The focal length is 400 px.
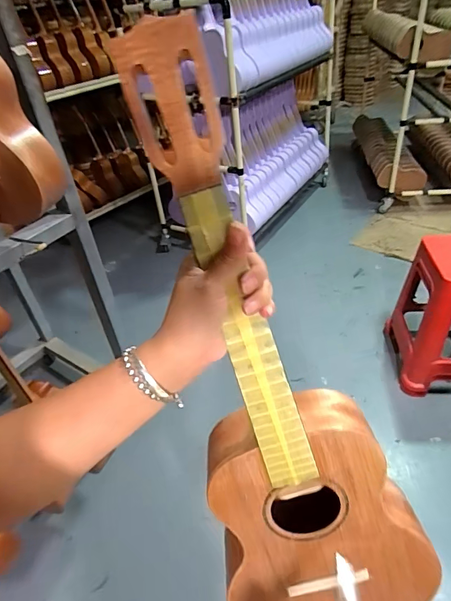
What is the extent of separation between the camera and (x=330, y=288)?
190.1cm

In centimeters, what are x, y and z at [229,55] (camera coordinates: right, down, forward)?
(1.5, -91.0, 142.5)

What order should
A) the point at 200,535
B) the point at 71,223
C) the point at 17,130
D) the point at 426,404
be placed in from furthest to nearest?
the point at 426,404 → the point at 200,535 → the point at 71,223 → the point at 17,130

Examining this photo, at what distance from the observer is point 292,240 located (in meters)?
2.240

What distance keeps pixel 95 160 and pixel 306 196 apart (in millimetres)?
1417

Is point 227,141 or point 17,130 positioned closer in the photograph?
point 17,130

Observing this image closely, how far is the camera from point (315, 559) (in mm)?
434

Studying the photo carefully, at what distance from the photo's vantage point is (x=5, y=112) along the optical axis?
616 mm

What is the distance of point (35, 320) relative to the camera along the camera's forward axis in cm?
163.3

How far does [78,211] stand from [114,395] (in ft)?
2.542

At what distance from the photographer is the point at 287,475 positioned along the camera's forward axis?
383 millimetres

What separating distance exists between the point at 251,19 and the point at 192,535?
201.8cm

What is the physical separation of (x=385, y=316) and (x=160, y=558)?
1.190 metres

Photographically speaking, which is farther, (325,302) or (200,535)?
(325,302)

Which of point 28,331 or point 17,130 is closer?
point 17,130

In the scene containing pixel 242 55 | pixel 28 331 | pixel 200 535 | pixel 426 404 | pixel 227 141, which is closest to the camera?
pixel 200 535

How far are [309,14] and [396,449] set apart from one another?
1950mm

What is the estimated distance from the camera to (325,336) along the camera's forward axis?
1.681 m

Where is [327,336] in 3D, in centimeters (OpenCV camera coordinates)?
(42.8, 14.7, 167.9)

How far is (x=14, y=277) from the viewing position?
5.118 ft

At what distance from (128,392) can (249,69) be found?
1.716 metres

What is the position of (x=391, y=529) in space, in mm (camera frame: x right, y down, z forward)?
(167, 230, 415)

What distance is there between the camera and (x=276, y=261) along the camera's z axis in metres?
2.114
